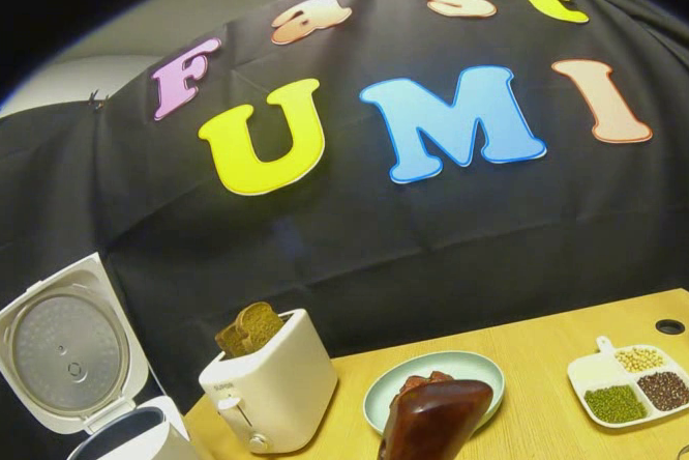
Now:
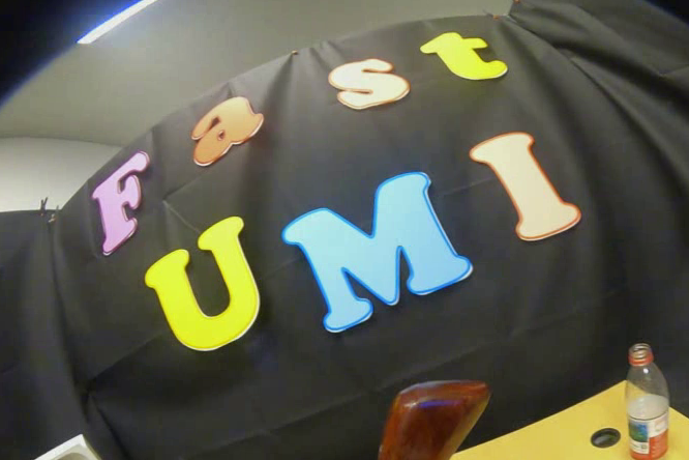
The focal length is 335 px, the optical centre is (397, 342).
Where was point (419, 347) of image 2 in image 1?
[485, 215]
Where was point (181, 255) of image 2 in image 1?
[244, 109]
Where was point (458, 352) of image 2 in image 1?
[524, 227]
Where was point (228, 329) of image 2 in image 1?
[283, 174]
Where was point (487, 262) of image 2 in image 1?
[561, 152]
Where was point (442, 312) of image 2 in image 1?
[511, 186]
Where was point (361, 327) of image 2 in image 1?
[428, 183]
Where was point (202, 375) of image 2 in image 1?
[238, 229]
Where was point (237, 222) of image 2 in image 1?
[312, 82]
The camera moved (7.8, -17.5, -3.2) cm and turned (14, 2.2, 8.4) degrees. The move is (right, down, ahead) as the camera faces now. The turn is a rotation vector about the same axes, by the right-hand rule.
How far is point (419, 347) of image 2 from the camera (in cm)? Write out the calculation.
Same point in image 1: (485, 215)
Lens distortion: too large to triangulate
Depth by eye: about 74.6 cm
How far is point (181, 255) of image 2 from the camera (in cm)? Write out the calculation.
Same point in image 1: (244, 109)
Lens distortion: too large to triangulate
Depth by eye: about 71.3 cm
